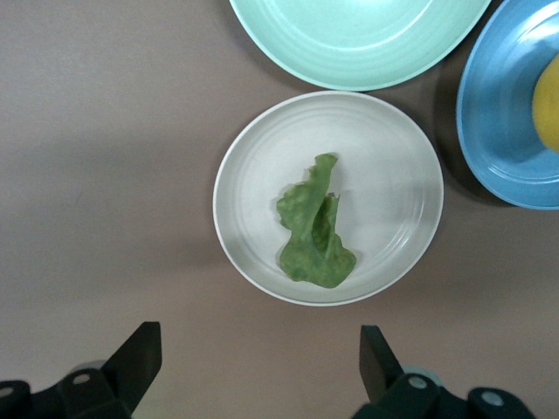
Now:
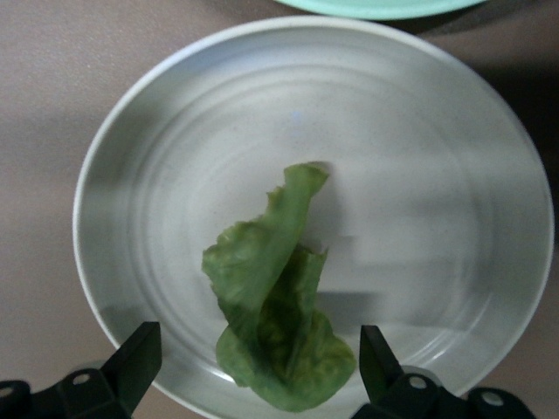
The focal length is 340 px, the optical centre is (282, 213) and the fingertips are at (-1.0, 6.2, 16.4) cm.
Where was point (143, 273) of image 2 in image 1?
[238, 218]
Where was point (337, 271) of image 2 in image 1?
[343, 208]
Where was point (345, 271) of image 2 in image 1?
[347, 207]
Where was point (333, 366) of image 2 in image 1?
[345, 259]
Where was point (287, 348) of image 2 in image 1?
[325, 243]
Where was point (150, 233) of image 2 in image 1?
[242, 196]
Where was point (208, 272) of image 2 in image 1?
[280, 212]
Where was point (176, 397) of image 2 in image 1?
[261, 287]
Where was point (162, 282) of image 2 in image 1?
[247, 223]
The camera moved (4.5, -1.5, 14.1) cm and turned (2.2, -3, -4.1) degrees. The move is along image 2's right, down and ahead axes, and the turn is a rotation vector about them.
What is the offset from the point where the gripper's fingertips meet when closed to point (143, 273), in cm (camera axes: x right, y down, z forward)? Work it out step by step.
In image 1: (238, 218)
Lens distortion: small
With the camera's turn undone = (238, 218) rotated by (-2.2, 3, 4.1) degrees = (255, 228)
Shift in x = 255 - 143 = 112 px
Pixels from centre = 255 - 282 = -27 px
Depth = (focal length × move right - pixels from centre × move ahead) / shift = (340 × 4.5 - (-27) × 14.1) / 112 = (1530 - (-380.7)) / 112 = 1910.7 / 112 = 17.1 cm
Right of the camera = (x - centre x) × depth / focal length = (143 - 282) × 17.1 / 340 = -7.0 cm
Down from the camera = (y - centre y) × depth / focal length = (273 - 213) × 17.1 / 340 = 3.0 cm
Offset = (right, down, depth) - fingertips = (-7.0, 3.0, 17.1) - (-1.0, 6.2, 16.4) = (-6.0, -3.2, 0.7) cm
If I closed now, would that point be between the fingertips? no
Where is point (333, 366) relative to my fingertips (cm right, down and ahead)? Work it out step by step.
In image 1: (345, 259)
Lens distortion: small
With the camera's turn undone = (345, 259) rotated by (-2.2, 3, 4.1) degrees = (360, 278)
Shift in y = 278 - 366 = -88 px
Pixels from centre = 278 - 213 = 65 px
Depth = (focal length × move down - pixels from centre × move ahead) / shift = (340 × (-1.5) - 65 × 14.1) / (-88) = (-510 - 916.5) / (-88) = -1426.5 / (-88) = 16.2 cm
Right of the camera = (x - centre x) × depth / focal length = (333 - 282) × 16.2 / 340 = 2.4 cm
Down from the camera = (y - centre y) × depth / focal length = (366 - 213) × 16.2 / 340 = 7.3 cm
Offset = (right, down, depth) - fingertips = (2.4, 7.3, 16.2) - (-1.0, 6.2, 16.4) = (3.4, 1.1, -0.2) cm
If I closed now, would that point be between the fingertips? maybe
